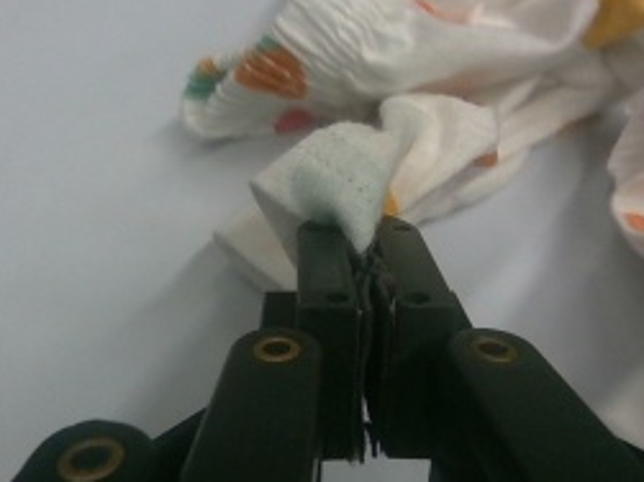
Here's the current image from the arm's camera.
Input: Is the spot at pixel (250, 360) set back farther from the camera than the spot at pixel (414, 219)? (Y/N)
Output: N
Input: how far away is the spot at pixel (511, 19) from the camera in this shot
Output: 13.2 centimetres
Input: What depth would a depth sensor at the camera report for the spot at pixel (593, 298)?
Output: 14.1 centimetres
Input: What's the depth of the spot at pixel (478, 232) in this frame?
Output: 14.8 centimetres
